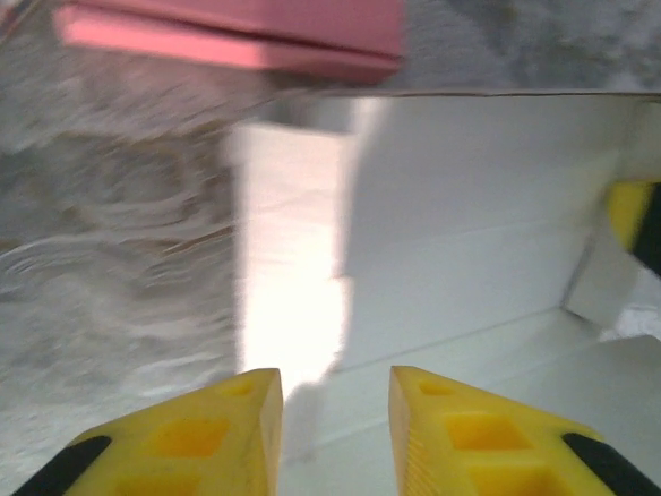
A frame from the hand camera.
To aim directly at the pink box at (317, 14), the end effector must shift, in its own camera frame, up.
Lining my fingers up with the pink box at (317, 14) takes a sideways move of 0.6 centimetres to the left.
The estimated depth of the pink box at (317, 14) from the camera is 17.1 centimetres.
